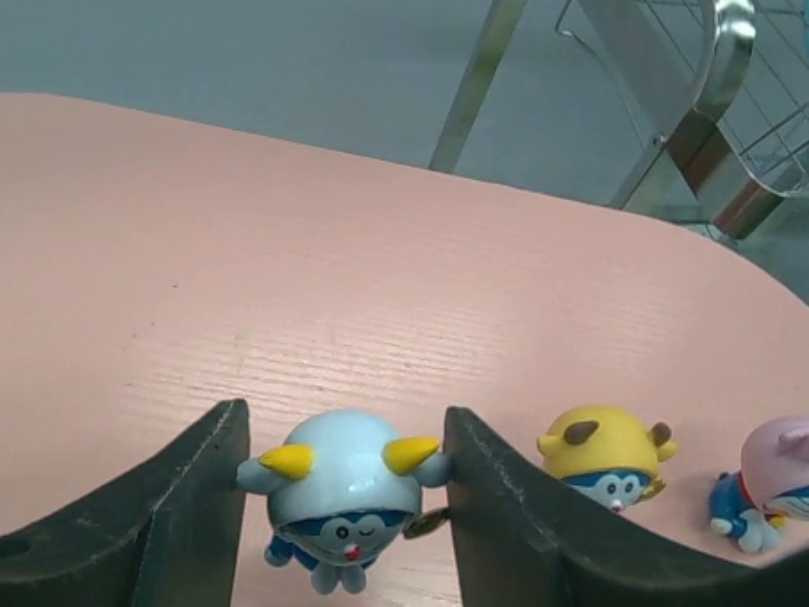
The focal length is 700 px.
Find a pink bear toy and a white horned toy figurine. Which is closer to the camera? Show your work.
Pink bear toy: pixel (800, 466), depth ≈ 18.0 cm
White horned toy figurine: pixel (343, 481), depth ≈ 12.3 cm
Depths: 12.3 < 18.0
Closer: white horned toy figurine
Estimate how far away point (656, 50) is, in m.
0.346
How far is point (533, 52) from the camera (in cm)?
62.6
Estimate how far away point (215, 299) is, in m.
0.224
